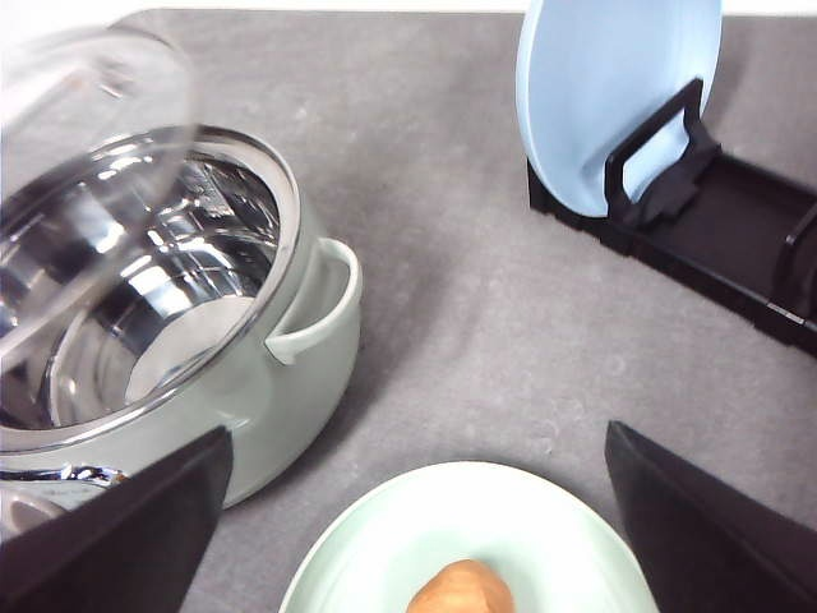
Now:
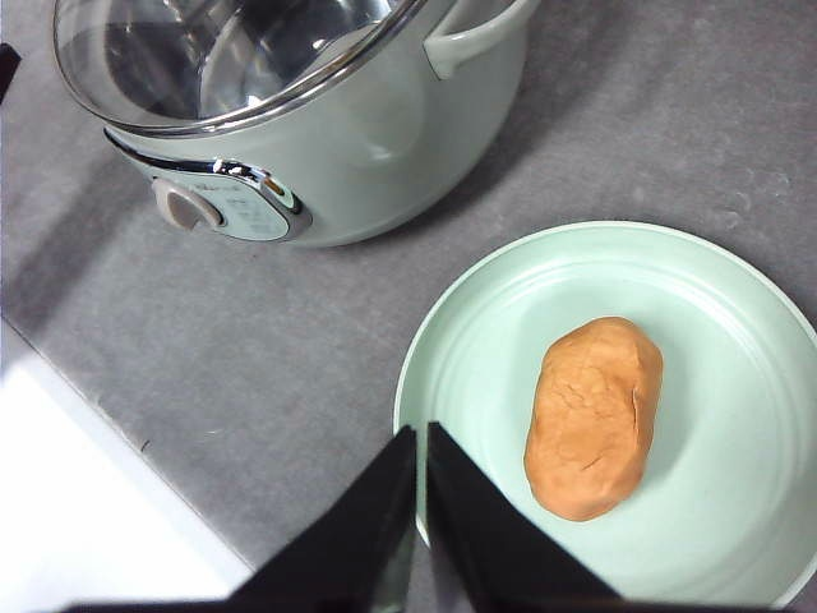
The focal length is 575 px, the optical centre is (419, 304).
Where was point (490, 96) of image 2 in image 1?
[331, 366]
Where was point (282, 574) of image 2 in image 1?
on the gripper
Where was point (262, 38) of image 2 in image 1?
[114, 324]
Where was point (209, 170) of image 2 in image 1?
[59, 477]
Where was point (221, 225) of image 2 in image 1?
hidden
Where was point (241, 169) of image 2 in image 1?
[91, 471]
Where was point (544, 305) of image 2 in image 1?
[405, 551]
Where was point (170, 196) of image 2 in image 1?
[13, 504]
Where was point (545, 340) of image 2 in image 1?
[410, 588]
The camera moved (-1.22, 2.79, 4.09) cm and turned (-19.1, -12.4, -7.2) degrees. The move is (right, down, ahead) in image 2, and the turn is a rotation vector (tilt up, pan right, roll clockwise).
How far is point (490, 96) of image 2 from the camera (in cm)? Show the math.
Same point in image 1: (331, 366)
Lens distortion: small
Corrected for the turn = (331, 366) rotated by (19.1, 12.4, 7.2) degrees = (462, 168)
Disparity in y = 168 - 96 = 72 px
Pixels from centre = 168 - 304 = -136 px
Depth = (focal length * move down - pixels from centre * move ahead) / disparity = (575 * 2.79 - (-136) * 4.09) / 72 = (1604.25 - (-556.24)) / 72 = 2160.49 / 72 = 30.0 cm
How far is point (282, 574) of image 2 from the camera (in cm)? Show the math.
Same point in image 1: it moves with the camera, so can't triangulate
Depth by eye ≈ 7.2 cm
